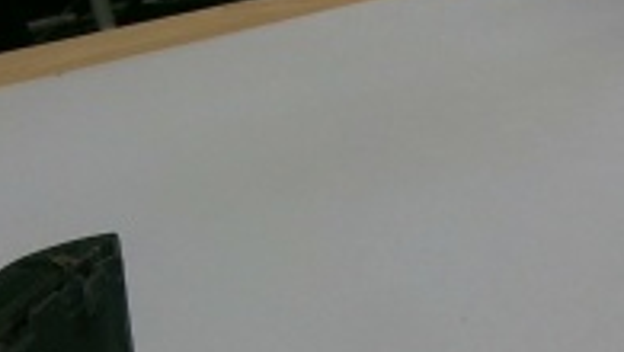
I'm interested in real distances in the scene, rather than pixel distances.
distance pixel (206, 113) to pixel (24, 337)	27.4 cm.
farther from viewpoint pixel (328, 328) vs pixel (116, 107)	Pixel (116, 107).
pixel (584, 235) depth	24.3 cm.
